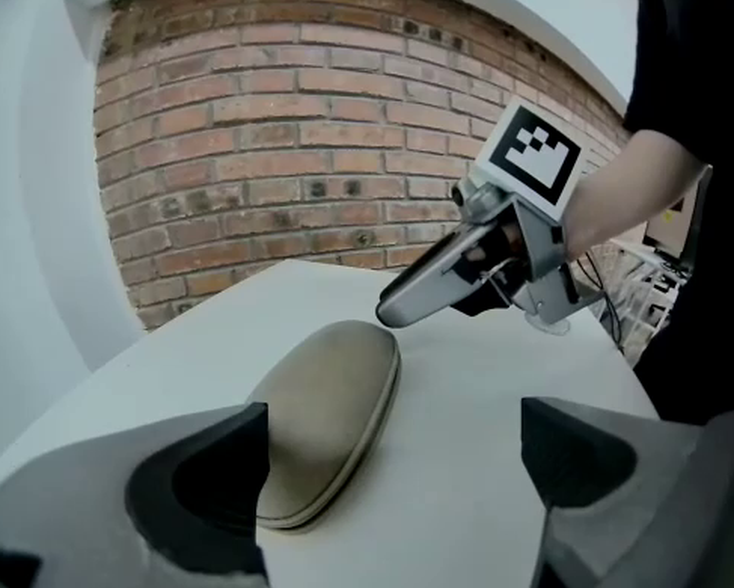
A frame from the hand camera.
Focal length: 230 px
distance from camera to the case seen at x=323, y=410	107 mm
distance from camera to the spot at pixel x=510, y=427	142 mm
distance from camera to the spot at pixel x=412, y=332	261 mm
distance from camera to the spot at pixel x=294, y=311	312 mm
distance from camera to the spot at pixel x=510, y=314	280 mm
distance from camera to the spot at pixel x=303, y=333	267 mm
